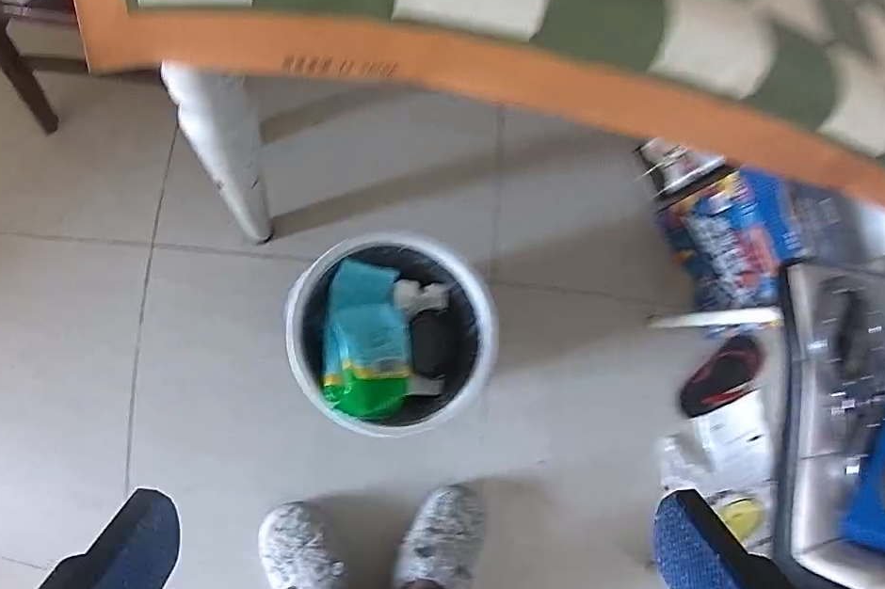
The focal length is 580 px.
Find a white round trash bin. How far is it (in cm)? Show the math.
Pixel: (421, 261)
Edge pixels: (285, 335), (497, 335)
Span in pixels = 497 − 285 = 212 px
Physical span ≈ 25.6 cm
Distance from the camera = focal length × physical span ÷ span in pixels = 580 × 25.6 ÷ 212 = 70.0 cm
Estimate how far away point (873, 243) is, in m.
0.840
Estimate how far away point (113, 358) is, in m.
0.870
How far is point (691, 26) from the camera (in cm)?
26.7
